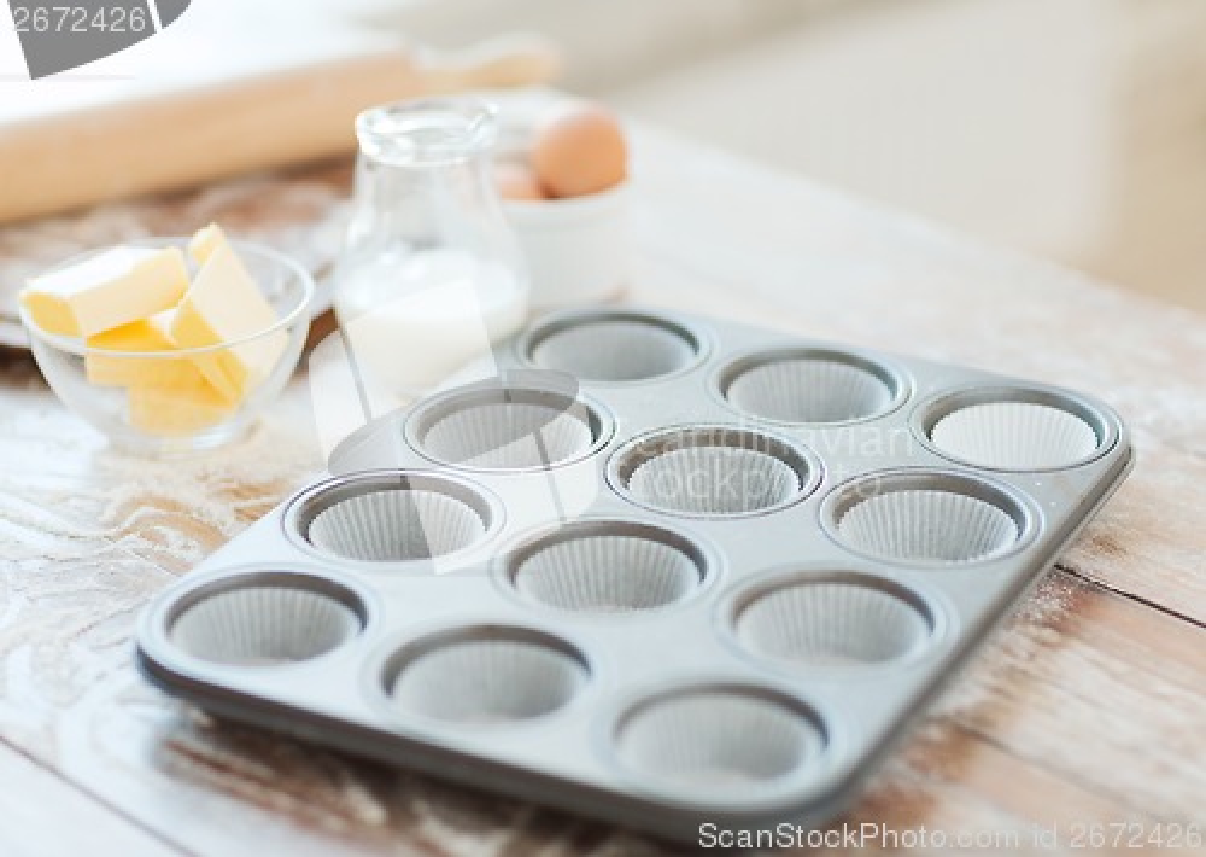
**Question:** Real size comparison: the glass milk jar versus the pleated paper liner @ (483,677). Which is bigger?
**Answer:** The glass milk jar is the larger one.

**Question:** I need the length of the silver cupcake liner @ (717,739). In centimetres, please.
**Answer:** Best guess, 6.7 centimeters.

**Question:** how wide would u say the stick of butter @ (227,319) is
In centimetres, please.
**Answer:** The stick of butter @ (227,319): about 4.1 centimeters.

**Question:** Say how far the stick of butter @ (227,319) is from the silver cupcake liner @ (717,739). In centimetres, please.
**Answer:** Approximately 29.7 centimeters.

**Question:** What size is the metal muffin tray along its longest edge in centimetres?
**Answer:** 34.9 centimeters.

